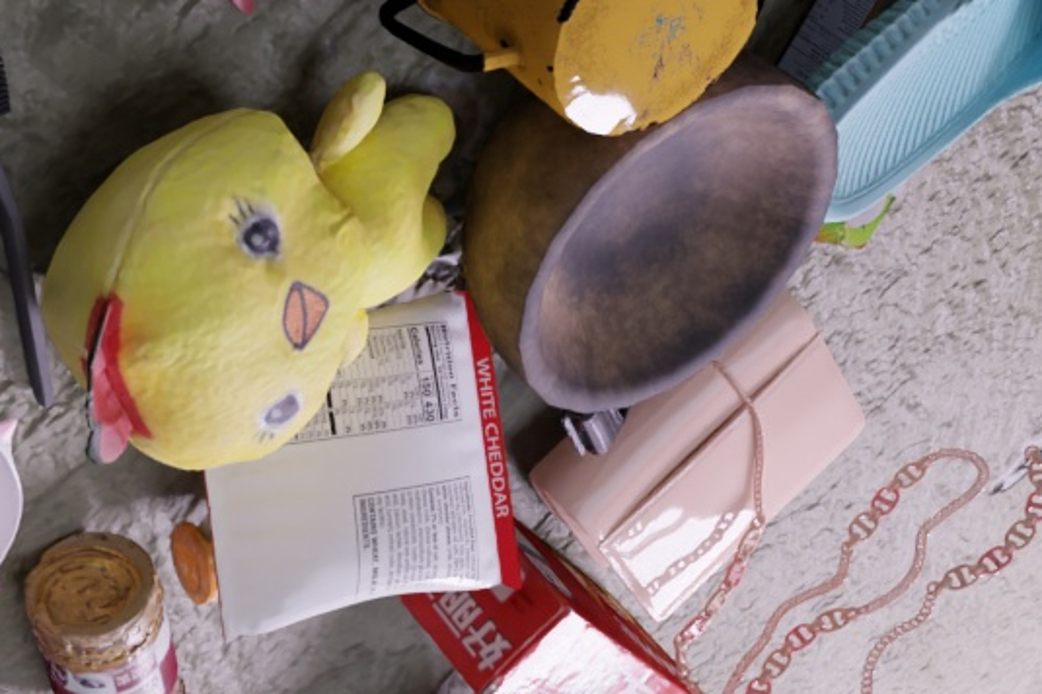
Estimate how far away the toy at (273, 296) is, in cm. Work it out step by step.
Edge pixels: (382, 77), (90, 456)
Actual size ≈ 17.4 cm
Apparent size = √((382 − 90)² + (456 − 77)²) = 478 px
Focal length ≈ 1790 px
Depth = focal length × actual size ÷ apparent size = 1790 × 17.4 ÷ 478 = 65.2 cm
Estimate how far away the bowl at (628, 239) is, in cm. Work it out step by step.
Edge pixels: (463, 224), (822, 222)
Actual size ≈ 14.6 cm
Apparent size = √((822 − 463)² + (224 − 222)²) = 359 px
Depth = focal length × actual size ÷ apparent size = 1790 × 14.6 ÷ 359 = 72.8 cm
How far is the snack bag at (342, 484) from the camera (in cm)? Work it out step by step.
Edge pixels: (206, 493), (503, 433)
Actual size ≈ 12.4 cm
Apparent size = √((503 − 206)² + (493 − 433)²) = 303 px
Depth = focal length × actual size ÷ apparent size = 1790 × 12.4 ÷ 303 = 73.3 cm
